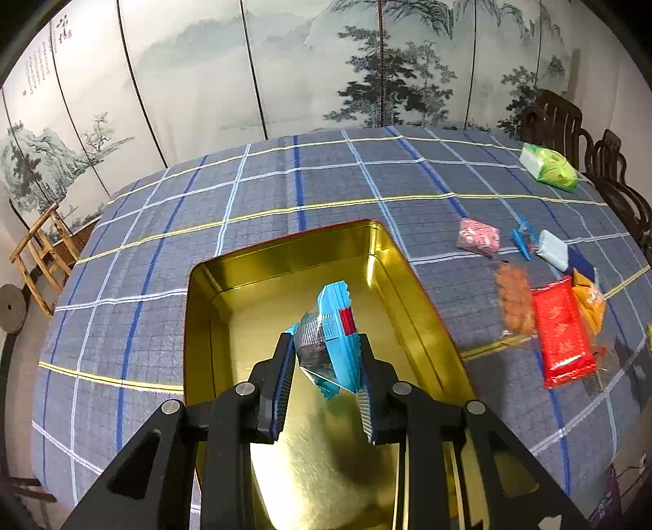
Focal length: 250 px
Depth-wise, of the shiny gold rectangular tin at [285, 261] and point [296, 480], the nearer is point [296, 480].
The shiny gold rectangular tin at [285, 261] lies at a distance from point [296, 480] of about 18.7 cm.
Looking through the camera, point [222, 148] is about 92.1 cm away.
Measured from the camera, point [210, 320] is 20.6 cm away.
